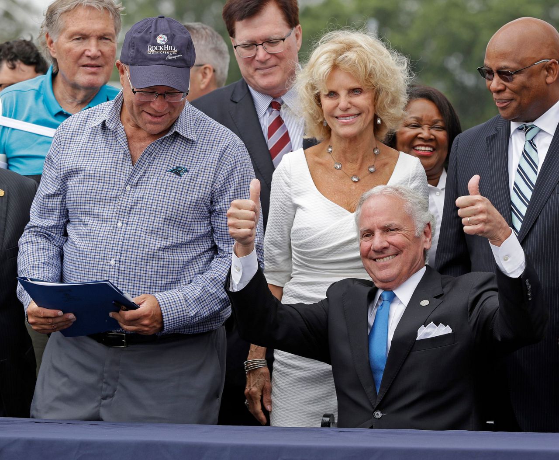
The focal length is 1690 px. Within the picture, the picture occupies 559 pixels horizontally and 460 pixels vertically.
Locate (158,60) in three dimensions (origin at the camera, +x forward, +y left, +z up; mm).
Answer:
(6684, 478, 671)

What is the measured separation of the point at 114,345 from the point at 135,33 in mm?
1265

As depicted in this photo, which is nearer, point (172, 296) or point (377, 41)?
point (172, 296)

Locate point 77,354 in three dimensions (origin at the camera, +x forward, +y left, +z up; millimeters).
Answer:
(6730, 806, -495)

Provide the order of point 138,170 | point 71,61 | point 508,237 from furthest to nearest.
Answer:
point 71,61 > point 138,170 > point 508,237

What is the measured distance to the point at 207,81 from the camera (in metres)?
11.8

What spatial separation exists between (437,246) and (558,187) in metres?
0.99

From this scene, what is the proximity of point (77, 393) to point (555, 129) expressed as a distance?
7.60 ft

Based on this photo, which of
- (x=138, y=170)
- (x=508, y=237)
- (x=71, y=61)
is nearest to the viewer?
(x=508, y=237)

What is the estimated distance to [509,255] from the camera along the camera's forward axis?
5738 mm

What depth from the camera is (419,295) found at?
254 inches

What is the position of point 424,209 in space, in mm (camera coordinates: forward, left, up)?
(6742, -578, 81)

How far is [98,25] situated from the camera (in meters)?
8.54

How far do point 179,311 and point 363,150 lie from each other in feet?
5.48

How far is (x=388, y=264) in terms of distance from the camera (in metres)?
6.54

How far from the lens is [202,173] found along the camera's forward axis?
679cm

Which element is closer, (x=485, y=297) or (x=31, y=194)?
(x=485, y=297)

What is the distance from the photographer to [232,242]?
682cm

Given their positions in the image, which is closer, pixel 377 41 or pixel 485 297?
pixel 485 297

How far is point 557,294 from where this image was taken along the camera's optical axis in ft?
22.2

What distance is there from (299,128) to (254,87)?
0.33 metres

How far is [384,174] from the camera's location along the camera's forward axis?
762 cm

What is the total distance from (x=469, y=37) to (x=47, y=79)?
220 ft
